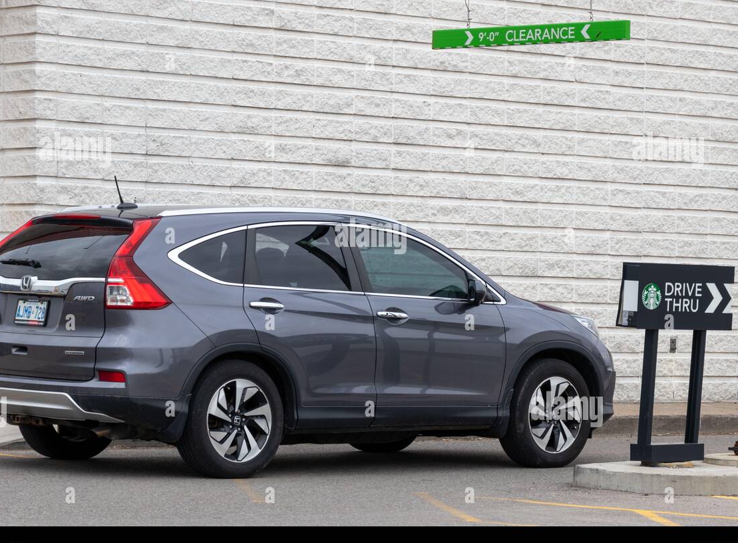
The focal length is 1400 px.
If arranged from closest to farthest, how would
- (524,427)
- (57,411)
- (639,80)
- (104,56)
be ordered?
(57,411) → (524,427) → (104,56) → (639,80)

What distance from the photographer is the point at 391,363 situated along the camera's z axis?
988 centimetres

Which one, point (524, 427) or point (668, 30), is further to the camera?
point (668, 30)

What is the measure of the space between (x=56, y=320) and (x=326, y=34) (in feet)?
22.9

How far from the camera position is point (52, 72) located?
13740mm

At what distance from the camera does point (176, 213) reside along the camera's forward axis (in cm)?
930

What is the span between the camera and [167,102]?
47.2ft

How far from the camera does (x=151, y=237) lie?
9048 mm

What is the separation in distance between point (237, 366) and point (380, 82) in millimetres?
6937

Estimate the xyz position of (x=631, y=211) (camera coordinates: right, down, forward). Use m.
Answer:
(3.18, -0.72, 16.88)

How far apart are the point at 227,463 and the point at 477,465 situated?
2.54 meters

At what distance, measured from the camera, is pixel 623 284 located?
9615 millimetres

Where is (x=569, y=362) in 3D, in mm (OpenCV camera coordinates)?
(1580, 722, 11024)

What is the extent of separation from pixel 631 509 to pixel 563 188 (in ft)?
27.3

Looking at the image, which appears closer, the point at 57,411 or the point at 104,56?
the point at 57,411

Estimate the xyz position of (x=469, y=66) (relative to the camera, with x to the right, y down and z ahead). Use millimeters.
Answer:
(1150, -2342, 15992)

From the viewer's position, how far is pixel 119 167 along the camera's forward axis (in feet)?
46.3

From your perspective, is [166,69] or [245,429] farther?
[166,69]

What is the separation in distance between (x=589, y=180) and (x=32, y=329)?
8999 millimetres

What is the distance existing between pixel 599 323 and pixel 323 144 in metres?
4.05

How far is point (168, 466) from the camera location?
10115 mm

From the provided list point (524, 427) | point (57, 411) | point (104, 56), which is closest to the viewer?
point (57, 411)

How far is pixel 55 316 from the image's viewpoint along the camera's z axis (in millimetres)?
9089
